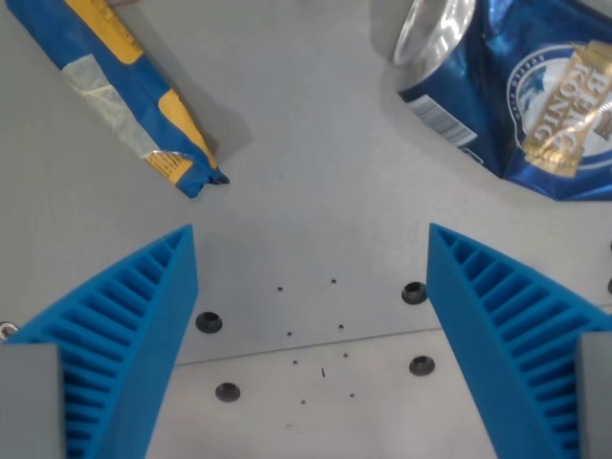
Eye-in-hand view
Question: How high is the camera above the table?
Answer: The camera is at 33.2 cm.

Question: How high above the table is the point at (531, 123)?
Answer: It's 3.1 cm up.

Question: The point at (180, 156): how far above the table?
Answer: It's 3.2 cm up.

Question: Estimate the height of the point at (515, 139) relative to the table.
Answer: Its height is 3.5 cm.

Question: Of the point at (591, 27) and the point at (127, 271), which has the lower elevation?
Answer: It's the point at (591, 27).

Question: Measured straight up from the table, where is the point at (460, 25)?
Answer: Its height is 5.8 cm.

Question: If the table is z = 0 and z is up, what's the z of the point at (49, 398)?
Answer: Its height is 26.4 cm.

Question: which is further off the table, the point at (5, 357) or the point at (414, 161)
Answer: The point at (5, 357) is higher.

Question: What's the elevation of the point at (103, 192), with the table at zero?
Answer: It's 0.0 cm up.

